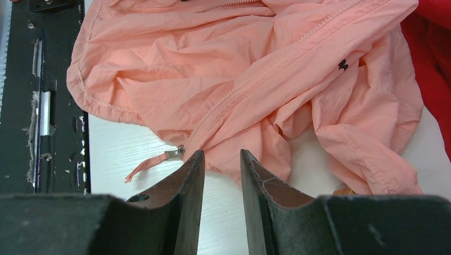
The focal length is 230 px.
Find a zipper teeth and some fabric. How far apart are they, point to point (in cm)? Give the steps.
Zipper teeth: at (322, 25), depth ≈ 22.4 cm
Fabric: at (227, 73), depth ≈ 30.7 cm
Gap in the image plane ≈ 9.5 cm
Depth gap = 30.7 − 22.4 = 8.3 cm
Straight-line distance = √(gap in the image plane² + depth gap²) = √(9.5² + 8.3²) = 12.6 cm
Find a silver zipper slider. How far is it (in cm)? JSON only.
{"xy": [174, 154], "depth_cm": 28.3}
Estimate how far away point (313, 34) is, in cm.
22.8
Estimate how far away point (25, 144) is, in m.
0.301
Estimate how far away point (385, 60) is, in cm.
24.2
